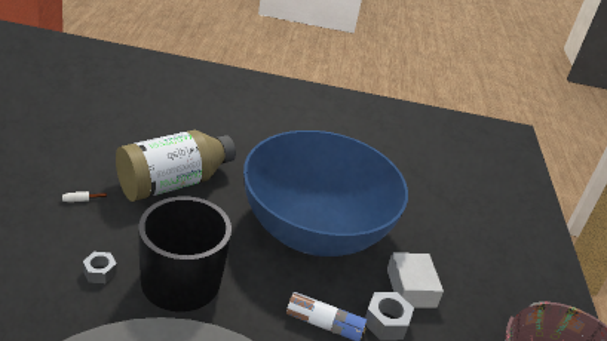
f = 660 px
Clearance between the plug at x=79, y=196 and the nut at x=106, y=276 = 0.085 m
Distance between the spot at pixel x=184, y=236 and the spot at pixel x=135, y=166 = 0.090 m
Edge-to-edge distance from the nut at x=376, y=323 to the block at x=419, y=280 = 0.005 m
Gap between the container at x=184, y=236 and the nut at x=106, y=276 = 0.022 m
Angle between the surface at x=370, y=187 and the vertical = 33 deg
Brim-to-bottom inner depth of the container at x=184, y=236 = 0.062 m
